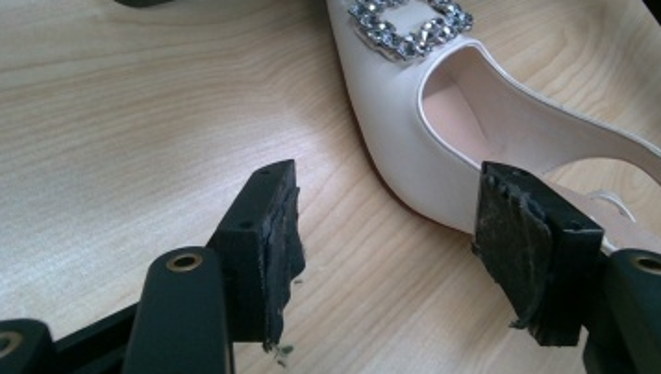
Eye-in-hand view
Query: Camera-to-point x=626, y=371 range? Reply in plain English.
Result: Point x=626, y=371 sits 2.5 in from the camera.
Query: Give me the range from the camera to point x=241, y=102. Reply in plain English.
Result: Seen from the camera, point x=241, y=102 lies at a depth of 6.8 in.
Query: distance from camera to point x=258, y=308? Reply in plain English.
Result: From where the picture was taken, point x=258, y=308 is about 3.0 in away.
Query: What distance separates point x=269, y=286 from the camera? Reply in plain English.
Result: The distance from the camera to point x=269, y=286 is 3.1 in.
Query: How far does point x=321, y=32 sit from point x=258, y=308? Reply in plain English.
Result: The 3D distance between point x=258, y=308 and point x=321, y=32 comes to 6.6 in.
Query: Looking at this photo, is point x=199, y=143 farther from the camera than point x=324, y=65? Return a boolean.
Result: False
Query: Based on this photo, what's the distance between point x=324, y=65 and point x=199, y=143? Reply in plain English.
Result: The distance of point x=324, y=65 from point x=199, y=143 is about 3.0 in.
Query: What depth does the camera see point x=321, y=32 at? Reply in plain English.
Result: The image puts point x=321, y=32 at a depth of 8.2 in.
